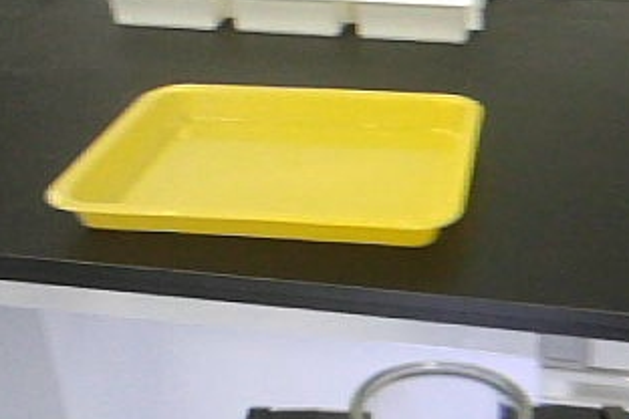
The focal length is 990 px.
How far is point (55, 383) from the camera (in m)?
1.361
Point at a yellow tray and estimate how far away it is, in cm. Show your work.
Pixel: (222, 160)
Opposite edges: (83, 151), (470, 172)
Span in the image = √((470 − 83)² + (172 − 151)²) = 388 px
True span ≈ 34.1 cm
Distance from the camera = focal length × true span / span in the image = 990 × 34.1 / 388 = 87.0 cm
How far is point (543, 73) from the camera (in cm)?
110.7
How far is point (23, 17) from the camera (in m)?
1.314
